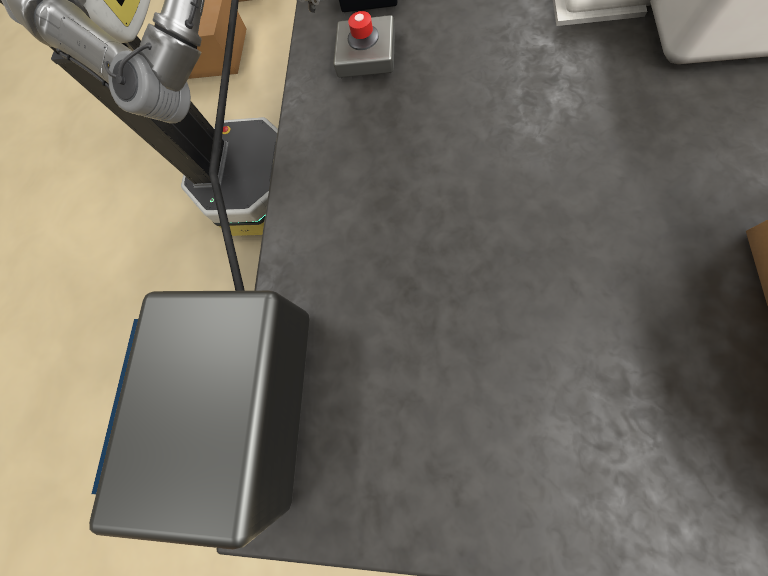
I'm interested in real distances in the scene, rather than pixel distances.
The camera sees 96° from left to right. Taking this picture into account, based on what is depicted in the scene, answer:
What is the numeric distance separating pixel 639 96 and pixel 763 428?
2.269ft

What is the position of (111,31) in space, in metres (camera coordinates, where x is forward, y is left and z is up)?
(0.889, 0.702, 0.661)

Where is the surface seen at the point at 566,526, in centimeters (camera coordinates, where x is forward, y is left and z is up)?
(56.3, -29.8, -38.9)

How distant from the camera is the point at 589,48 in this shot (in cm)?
82.7

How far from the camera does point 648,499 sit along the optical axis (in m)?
0.558

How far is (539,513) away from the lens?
0.573m

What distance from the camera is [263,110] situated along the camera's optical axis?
204.0 cm

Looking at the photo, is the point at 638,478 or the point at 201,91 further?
the point at 201,91

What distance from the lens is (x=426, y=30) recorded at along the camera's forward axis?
0.914 metres

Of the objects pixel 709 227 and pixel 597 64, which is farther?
pixel 597 64

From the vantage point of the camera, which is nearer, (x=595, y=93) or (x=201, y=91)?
(x=595, y=93)

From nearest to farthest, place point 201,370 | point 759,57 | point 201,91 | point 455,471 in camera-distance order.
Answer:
point 201,370, point 455,471, point 759,57, point 201,91

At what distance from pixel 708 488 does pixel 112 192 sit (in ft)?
8.892

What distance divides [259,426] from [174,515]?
158 millimetres

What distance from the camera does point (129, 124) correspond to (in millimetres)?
1245

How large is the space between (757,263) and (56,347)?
8.673 ft

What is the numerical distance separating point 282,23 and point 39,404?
256.1 centimetres

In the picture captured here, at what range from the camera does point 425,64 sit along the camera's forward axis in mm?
882

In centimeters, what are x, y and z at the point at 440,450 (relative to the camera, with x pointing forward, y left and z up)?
(62.0, -10.2, -29.2)

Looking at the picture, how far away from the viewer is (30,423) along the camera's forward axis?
5.464 feet

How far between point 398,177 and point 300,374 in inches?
18.97

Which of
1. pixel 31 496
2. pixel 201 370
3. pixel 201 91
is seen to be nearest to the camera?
pixel 201 370

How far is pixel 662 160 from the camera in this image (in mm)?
721
